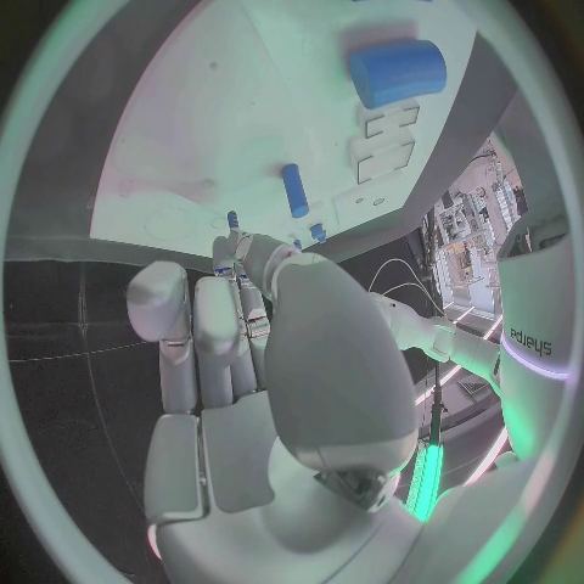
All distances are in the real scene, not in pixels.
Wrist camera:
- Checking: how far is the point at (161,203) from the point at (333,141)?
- It comes to 17.8 cm.
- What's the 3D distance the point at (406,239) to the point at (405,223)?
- Close to 28.6 cm.
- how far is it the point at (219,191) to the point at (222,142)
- 5.1 cm
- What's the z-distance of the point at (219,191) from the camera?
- 14.5 cm from the camera.
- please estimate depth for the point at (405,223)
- That's 44.1 cm.
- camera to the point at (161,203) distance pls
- 13.1 cm, roughly.
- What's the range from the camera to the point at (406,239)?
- Around 65.5 cm.
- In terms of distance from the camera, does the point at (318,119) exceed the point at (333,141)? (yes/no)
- no
